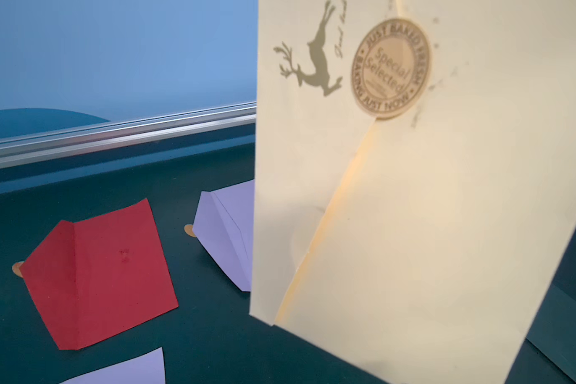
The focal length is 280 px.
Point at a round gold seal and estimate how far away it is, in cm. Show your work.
Pixel: (390, 68)
Endpoints: (359, 46), (423, 89)
Size in the image = sqrt((423 - 359)**2 + (89 - 46)**2) = 77 px
True size ~ 2.6 cm
Distance = focal length * true size / size in the image = 280 * 2.6 / 77 = 9.5 cm
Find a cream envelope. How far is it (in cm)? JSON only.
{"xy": [416, 287], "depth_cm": 11.3}
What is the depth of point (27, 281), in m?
0.327
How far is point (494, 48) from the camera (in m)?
0.078
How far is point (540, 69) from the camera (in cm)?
7.4
